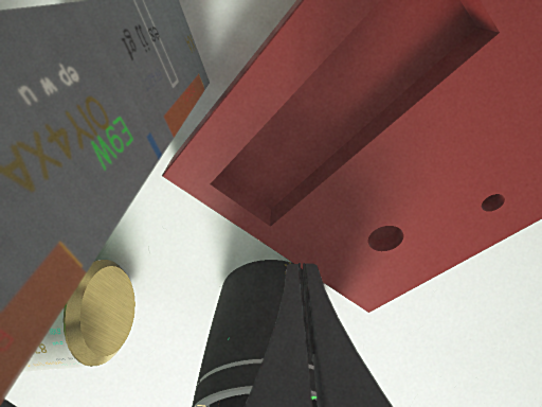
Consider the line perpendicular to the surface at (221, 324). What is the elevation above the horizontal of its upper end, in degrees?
4
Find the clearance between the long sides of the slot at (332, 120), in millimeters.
34
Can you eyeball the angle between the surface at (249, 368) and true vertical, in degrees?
1
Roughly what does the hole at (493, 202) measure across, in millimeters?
9
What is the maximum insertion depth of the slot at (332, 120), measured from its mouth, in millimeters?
13
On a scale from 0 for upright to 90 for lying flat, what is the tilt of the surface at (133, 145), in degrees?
0
